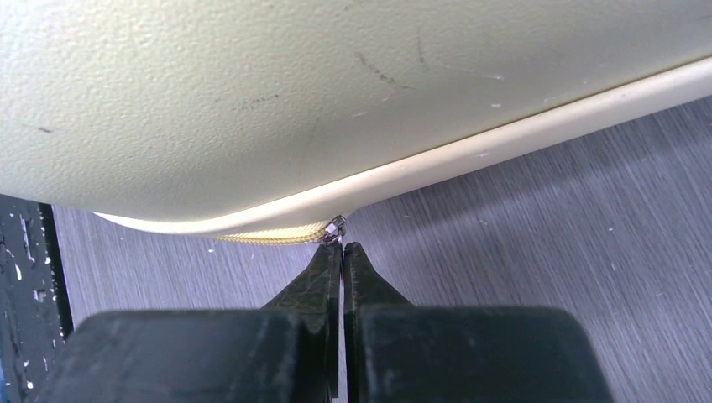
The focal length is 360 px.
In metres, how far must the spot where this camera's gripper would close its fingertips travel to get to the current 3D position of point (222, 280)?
0.14

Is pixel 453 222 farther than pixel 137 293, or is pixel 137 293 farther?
pixel 137 293

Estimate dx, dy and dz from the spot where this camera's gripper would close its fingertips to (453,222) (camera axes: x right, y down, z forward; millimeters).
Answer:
(68, -8, 80)

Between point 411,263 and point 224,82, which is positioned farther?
point 411,263

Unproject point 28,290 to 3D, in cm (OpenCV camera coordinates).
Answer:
(-26.0, 6.8, 28.9)

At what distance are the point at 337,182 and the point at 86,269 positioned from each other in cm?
28.0

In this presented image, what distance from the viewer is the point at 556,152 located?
0.729ft

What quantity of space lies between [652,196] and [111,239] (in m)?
0.37

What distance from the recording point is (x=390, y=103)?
0.08m

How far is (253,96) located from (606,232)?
22.4cm

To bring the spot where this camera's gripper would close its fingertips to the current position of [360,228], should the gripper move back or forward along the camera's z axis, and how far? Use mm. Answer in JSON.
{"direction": "forward", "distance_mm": 92}

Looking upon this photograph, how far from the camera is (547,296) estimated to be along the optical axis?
21.3cm

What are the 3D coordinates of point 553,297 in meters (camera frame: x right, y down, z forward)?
(0.119, 0.054, 0.212)

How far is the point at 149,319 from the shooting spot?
0.03 meters

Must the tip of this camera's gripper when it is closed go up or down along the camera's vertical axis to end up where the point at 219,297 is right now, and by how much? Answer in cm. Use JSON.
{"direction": "down", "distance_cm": 4.7}

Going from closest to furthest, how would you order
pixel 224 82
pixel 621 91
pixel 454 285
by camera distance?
1. pixel 224 82
2. pixel 621 91
3. pixel 454 285

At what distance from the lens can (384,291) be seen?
92 mm

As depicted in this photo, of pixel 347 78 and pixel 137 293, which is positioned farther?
pixel 137 293

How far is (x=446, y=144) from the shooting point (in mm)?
95

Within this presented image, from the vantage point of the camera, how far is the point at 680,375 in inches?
7.69

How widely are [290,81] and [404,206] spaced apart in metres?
0.18

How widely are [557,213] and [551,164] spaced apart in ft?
0.10

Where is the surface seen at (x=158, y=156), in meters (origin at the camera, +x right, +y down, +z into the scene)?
(-0.039, -0.010, 0.072)

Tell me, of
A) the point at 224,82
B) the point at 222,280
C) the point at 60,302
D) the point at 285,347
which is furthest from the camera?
the point at 60,302

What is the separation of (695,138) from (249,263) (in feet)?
0.94

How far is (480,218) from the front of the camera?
8.92 inches

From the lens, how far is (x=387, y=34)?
63mm
